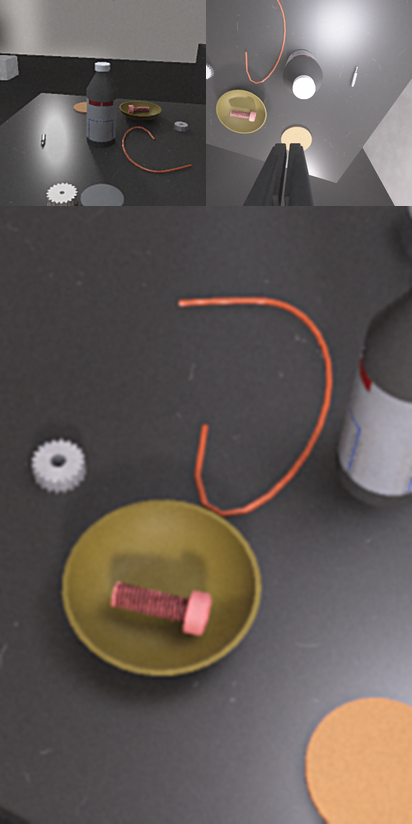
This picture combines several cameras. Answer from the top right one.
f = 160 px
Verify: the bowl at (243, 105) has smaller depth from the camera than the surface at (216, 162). Yep
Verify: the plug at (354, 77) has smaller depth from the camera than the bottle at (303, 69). Nope
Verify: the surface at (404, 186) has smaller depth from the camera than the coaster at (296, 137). Nope
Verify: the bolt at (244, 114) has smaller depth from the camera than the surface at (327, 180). Yep
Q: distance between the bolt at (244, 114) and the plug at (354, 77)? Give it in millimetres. About 278 millimetres apart.
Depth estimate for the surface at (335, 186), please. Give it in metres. Depth: 1.465 metres.
